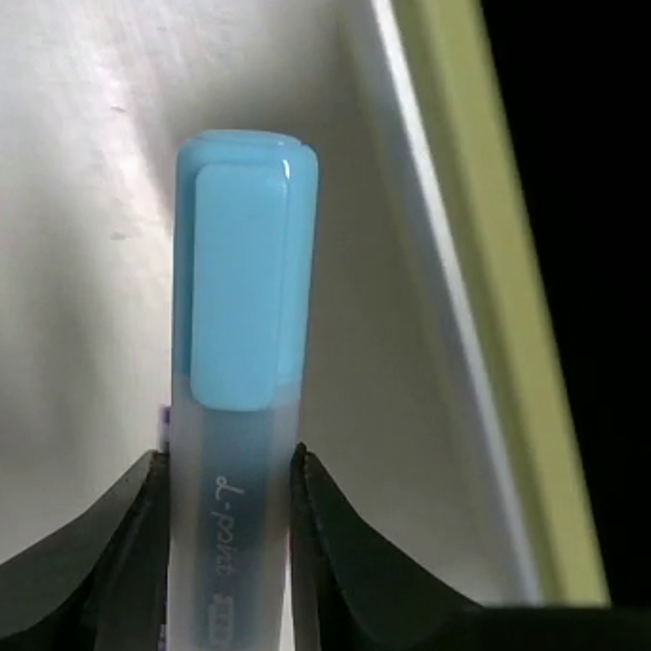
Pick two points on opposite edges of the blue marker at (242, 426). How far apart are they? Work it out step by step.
Real size ≈ 2.2 cm
Edges: (169, 422), (295, 429)
Size in pixels = √((295 − 169)² + (429 − 422)²) = 126 px
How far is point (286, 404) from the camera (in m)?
0.129
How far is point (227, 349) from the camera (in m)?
0.122
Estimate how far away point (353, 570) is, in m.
0.087
